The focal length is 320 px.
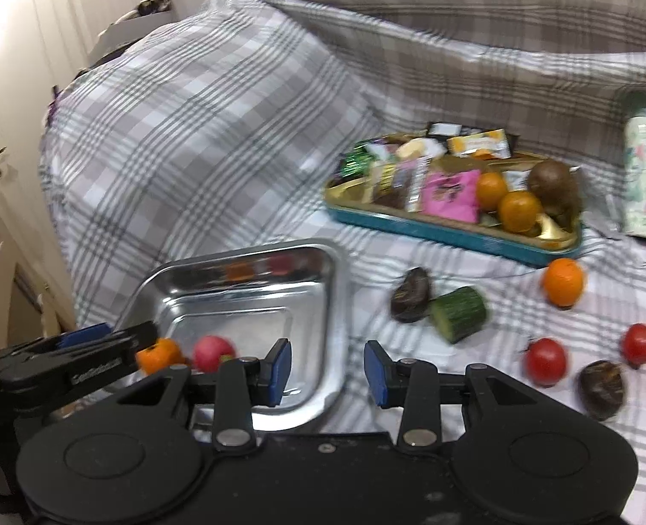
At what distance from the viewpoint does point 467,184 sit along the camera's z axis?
11.85 inches

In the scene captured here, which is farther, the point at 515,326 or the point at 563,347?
the point at 515,326

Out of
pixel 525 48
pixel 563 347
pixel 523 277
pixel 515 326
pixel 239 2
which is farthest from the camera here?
pixel 239 2

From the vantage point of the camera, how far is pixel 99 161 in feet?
0.997

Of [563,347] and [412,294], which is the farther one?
[412,294]

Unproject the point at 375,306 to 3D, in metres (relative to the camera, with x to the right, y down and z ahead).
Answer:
(0.044, 0.037, 0.266)

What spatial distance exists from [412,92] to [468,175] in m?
0.209

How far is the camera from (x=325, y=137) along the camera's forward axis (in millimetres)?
438

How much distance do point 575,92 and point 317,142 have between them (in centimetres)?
37.9

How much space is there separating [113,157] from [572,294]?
19.50 inches

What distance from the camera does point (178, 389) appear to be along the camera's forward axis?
72 mm

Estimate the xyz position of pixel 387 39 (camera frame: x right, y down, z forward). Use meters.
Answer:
(0.087, -0.310, 0.354)

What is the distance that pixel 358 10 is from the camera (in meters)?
0.367

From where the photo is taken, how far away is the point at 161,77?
342 millimetres

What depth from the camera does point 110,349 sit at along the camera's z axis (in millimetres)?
143

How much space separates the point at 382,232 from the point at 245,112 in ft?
0.767

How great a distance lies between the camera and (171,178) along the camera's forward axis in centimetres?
33.6

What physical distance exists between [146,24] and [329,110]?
2.174 feet

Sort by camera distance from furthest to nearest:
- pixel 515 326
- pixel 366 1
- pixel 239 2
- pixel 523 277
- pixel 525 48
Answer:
pixel 239 2
pixel 366 1
pixel 525 48
pixel 523 277
pixel 515 326

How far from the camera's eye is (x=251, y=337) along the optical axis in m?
0.273

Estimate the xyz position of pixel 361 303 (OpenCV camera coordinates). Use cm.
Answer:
(3.3, 3.6, 27.1)

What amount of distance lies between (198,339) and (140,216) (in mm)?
164

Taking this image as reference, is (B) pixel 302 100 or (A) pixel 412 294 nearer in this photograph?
(A) pixel 412 294
